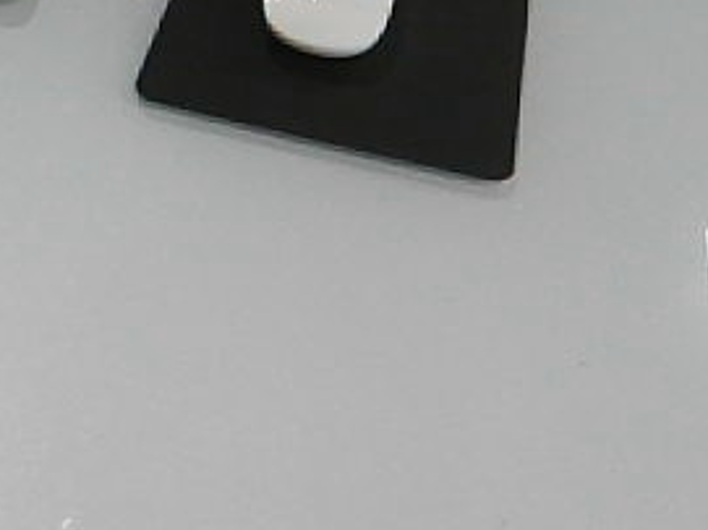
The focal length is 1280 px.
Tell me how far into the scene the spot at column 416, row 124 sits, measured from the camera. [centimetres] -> approx. 56.9 centimetres
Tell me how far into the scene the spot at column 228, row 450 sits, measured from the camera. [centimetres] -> approx. 42.8 centimetres
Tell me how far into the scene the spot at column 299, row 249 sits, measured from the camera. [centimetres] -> approx. 50.2 centimetres
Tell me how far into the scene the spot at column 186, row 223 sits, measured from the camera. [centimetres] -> approx. 49.9 centimetres
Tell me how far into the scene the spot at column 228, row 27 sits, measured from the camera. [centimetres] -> approx. 58.8 centimetres
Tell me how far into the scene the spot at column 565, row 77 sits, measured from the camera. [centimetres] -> approx. 62.0 centimetres
